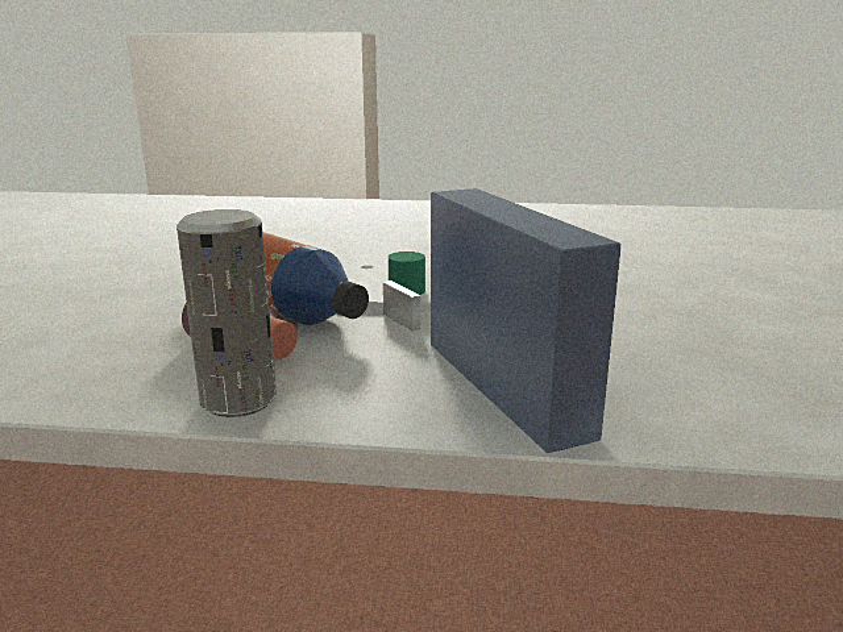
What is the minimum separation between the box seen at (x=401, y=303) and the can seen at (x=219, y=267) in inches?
6.0 inches
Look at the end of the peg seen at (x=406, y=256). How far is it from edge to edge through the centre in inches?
1.4 inches
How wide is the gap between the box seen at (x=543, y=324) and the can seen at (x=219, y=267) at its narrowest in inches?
5.5 inches
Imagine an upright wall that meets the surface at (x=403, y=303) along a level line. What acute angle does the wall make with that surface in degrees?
0 deg
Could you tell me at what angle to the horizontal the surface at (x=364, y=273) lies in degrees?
2 deg
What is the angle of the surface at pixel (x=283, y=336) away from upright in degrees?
0 deg
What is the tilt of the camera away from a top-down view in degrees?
69 deg
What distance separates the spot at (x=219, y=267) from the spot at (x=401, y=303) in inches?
8.7 inches
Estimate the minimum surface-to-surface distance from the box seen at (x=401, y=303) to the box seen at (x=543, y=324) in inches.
1.4 inches
